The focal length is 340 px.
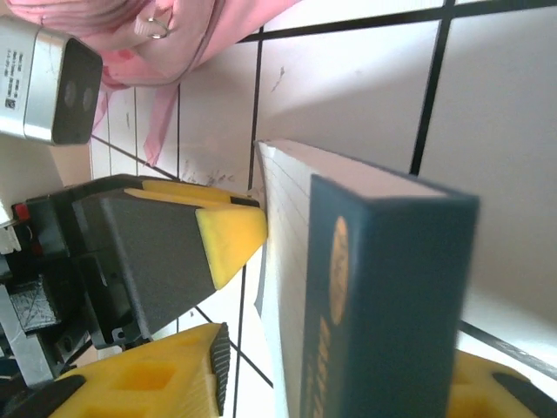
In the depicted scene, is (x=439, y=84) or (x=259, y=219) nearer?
(x=439, y=84)

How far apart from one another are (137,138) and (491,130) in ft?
1.052

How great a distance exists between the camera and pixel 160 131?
295 mm

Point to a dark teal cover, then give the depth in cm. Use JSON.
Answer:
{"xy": [384, 287], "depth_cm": 4.4}

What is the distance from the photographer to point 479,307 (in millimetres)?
112

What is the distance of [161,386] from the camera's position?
0.069 meters

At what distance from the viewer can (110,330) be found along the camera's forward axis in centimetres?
13.9

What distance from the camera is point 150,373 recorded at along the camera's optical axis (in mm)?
70

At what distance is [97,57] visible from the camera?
0.502ft

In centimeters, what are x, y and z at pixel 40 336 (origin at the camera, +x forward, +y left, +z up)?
(11.9, 8.3, -4.3)

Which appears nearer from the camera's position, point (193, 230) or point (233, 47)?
point (193, 230)

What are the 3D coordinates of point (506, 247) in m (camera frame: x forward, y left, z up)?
(0.104, -0.070, -0.011)

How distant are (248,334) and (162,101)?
19.6 centimetres

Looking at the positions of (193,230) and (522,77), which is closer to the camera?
(522,77)

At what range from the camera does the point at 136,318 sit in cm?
13.5

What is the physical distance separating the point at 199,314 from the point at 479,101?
24.8 centimetres

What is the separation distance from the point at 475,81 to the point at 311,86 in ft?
0.236

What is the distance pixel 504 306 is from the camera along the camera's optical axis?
10.6 cm
